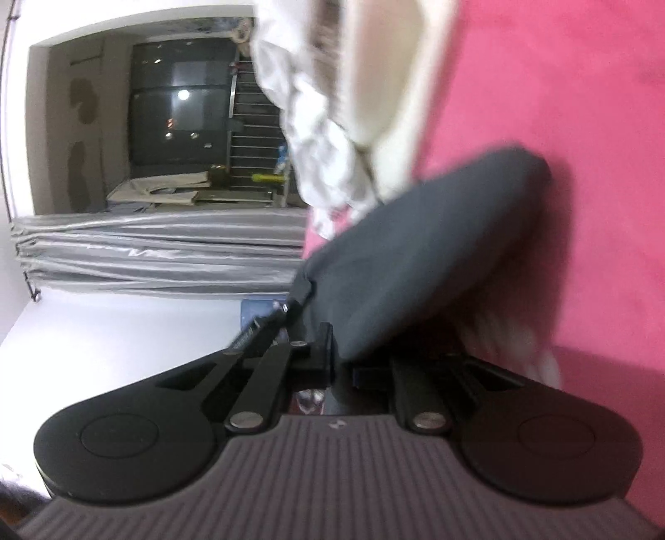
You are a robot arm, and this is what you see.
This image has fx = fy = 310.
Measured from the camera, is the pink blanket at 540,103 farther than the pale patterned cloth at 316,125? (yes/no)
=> No
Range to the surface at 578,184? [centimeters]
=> Looks like 10.6 centimeters.
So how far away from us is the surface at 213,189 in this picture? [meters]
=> 3.034 meters.
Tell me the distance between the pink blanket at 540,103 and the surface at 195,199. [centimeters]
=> It's about 278.4 centimeters.
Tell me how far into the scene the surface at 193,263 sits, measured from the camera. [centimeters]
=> Around 171.7 centimeters.
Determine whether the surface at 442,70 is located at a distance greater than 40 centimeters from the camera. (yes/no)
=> No
